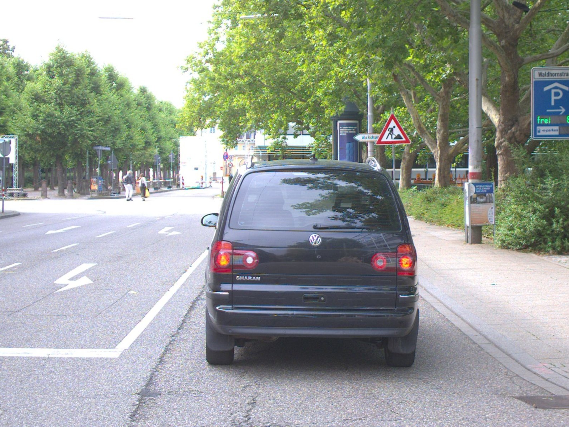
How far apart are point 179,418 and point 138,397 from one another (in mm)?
740

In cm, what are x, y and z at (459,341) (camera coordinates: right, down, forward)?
(174, 127, 1214)

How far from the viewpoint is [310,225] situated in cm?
920

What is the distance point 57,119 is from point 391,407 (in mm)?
70036

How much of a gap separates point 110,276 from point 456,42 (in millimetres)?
13830

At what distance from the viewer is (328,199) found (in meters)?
9.13

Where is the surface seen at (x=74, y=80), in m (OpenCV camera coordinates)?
(-13.36, -8.40, 77.77)

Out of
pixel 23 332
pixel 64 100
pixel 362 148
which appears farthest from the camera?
pixel 64 100

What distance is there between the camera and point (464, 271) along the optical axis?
19548mm

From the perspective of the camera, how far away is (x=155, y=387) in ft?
30.7

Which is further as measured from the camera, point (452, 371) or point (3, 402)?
point (452, 371)

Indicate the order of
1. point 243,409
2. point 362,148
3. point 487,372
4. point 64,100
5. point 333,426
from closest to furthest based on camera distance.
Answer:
point 333,426 → point 243,409 → point 487,372 → point 362,148 → point 64,100

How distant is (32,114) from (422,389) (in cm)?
7014

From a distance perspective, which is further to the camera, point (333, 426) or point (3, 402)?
point (3, 402)

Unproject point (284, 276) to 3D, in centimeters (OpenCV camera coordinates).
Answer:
(0, 47, 915)

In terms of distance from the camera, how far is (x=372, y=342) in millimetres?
9032

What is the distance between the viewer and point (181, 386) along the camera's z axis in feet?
30.9

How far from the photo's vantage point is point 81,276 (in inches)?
726

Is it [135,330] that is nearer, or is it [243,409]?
[243,409]

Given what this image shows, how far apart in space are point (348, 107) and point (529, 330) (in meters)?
41.0

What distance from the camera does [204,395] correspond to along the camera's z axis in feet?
29.8

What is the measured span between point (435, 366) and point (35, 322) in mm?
4793

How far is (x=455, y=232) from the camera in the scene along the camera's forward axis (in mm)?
29350
